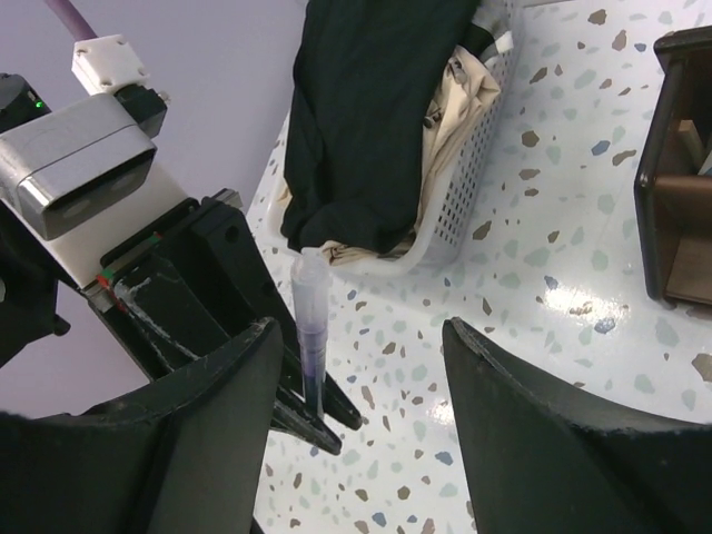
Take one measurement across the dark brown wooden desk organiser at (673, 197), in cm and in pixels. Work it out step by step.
Physical size ~ 15.8 cm
Edge pixels: (673, 33), (673, 299)
Apparent size = 299 - 33 = 266 px
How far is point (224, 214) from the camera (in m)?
0.191
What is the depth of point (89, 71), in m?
0.149
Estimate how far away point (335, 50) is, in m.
0.420
